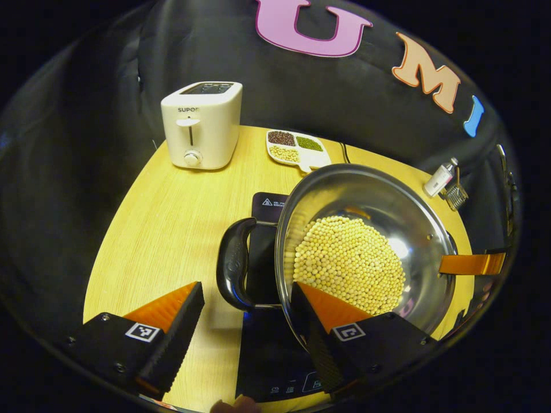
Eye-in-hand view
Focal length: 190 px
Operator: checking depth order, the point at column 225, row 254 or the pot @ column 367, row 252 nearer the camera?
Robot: the point at column 225, row 254
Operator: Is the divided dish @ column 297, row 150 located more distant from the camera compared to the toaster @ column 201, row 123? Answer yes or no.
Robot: yes
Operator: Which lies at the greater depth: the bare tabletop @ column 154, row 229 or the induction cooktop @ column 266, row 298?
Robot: the bare tabletop
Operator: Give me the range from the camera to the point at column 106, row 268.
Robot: about 17.1 centimeters
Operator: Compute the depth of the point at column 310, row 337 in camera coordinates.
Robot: about 8.5 centimeters
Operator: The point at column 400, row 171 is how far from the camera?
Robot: about 52.9 centimeters
